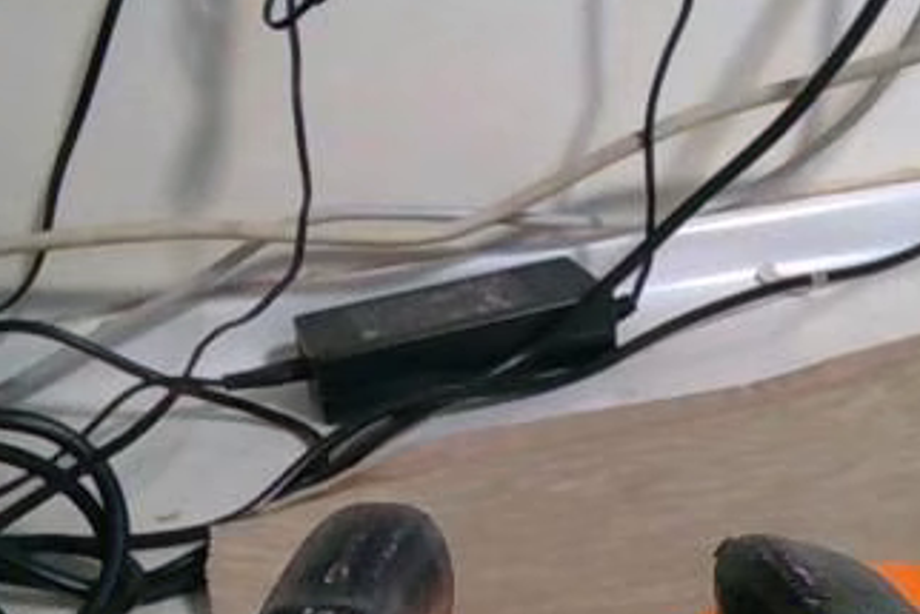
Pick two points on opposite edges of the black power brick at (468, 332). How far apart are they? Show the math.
Physical span ≈ 13.4 cm
Edges: (307, 371), (615, 298)
Span in the image = √((615 - 307)² + (371 - 298)²) = 317 px
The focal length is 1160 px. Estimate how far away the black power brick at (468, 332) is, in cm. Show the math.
Distance = focal length · physical span / span in the image = 1160 · 13.4 / 317 = 49.0 cm
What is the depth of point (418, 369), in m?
0.483
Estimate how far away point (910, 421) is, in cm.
41.9
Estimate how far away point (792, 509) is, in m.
0.382
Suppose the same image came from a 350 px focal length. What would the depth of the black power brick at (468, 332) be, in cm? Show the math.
Distance = focal length · physical span / span in the image = 350 · 13.4 / 317 = 14.8 cm
